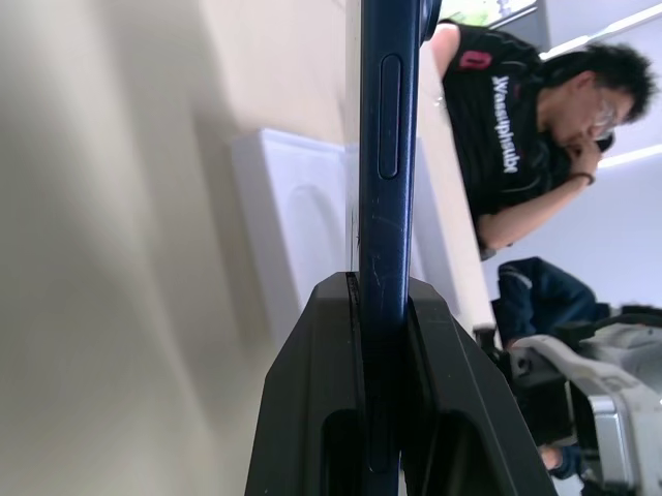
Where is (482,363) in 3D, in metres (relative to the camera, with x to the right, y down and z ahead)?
(0.024, 0.018, 0.066)

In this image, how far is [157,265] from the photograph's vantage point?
14.2 cm

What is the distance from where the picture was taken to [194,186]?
16.5 cm

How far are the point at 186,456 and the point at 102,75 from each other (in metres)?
0.133

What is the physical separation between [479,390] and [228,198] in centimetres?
14.2

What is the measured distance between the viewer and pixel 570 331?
0.911ft

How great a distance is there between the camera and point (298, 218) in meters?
0.211

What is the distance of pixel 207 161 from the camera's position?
0.172 metres

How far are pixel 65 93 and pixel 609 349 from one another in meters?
0.314

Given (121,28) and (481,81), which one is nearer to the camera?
(121,28)

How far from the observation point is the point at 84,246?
0.121 meters

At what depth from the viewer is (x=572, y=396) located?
0.691 feet

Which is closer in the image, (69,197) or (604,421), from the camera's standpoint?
(69,197)

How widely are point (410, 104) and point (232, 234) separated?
0.122m

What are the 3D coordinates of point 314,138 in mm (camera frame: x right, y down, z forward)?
(-10, -67, 247)

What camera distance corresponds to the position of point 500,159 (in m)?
0.993

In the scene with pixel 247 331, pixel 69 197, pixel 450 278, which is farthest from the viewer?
pixel 450 278

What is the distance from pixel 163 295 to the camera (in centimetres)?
14.2

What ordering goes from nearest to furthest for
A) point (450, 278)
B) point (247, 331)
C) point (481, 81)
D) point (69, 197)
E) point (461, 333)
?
point (461, 333) → point (69, 197) → point (247, 331) → point (450, 278) → point (481, 81)

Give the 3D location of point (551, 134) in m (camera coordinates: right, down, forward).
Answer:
(0.529, -0.277, 0.972)

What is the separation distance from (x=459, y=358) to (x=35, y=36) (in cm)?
14.6

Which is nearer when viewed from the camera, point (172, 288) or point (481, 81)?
point (172, 288)

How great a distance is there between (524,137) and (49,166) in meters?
1.052
